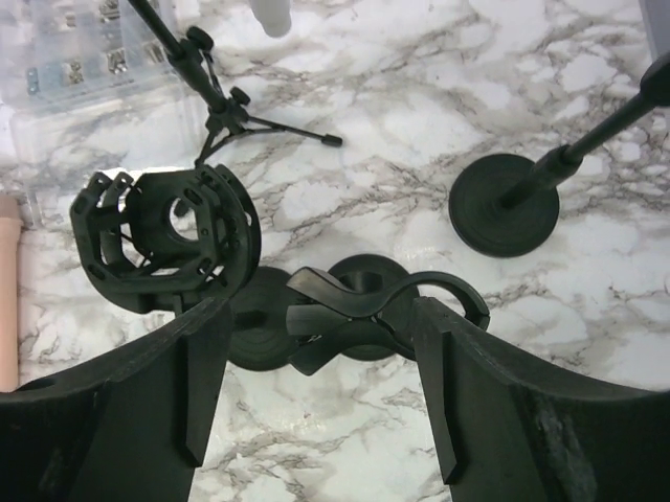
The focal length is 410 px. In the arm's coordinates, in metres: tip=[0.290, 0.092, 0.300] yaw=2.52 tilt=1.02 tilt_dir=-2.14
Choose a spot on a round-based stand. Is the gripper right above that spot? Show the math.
Round-based stand: pixel (498, 232)
Where the gripper would land: (335, 309)
Error right in the image ≈ 0.145 m
Error up in the image ≈ 0.076 m
Image right, in the arm's axes = (cos(yaw), sin(yaw)) = (cos(2.52), sin(2.52)) = (-0.813, 0.582)
Image up, in the arm's axes = (-sin(yaw), cos(yaw)) = (-0.582, -0.813)
Move = error right × image right + error up × image up = 0.145 × (-0.813, 0.582) + 0.076 × (-0.582, -0.813) = (-0.162, 0.023) m
Goal = tip + move = (0.290, 0.092) + (-0.162, 0.023) = (0.128, 0.115) m
Distance to move = √((-0.162)² + 0.023²) = 0.164 m
Lined up (within 0.02 m)? 0.164 ≥ 0.02, so no
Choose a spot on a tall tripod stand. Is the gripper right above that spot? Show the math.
Tall tripod stand: pixel (186, 52)
Where the gripper would land: (335, 309)
Error right in the image ≈ -0.118 m
Error up in the image ≈ 0.195 m
Image right, in the arm's axes = (cos(yaw), sin(yaw)) = (cos(2.52), sin(2.52)) = (-0.813, 0.582)
Image up, in the arm's axes = (-sin(yaw), cos(yaw)) = (-0.582, -0.813)
Move = error right × image right + error up × image up = -0.118 × (-0.813, 0.582) + 0.195 × (-0.582, -0.813) = (-0.018, -0.227) m
Goal = tip + move = (0.290, 0.092) + (-0.018, -0.227) = (0.272, -0.135) m
Distance to move = √((-0.018)² + (-0.227)²) = 0.228 m
Lined up (within 0.02 m)? 0.228 ≥ 0.02, so no
